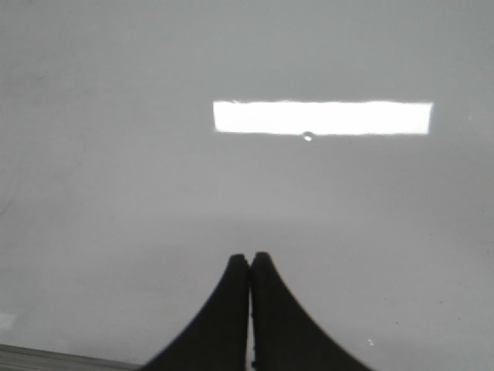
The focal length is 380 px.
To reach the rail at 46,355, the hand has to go left.
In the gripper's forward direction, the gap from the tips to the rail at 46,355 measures 46 millimeters.
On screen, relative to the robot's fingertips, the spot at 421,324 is lower.
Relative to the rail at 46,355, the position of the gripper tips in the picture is higher.
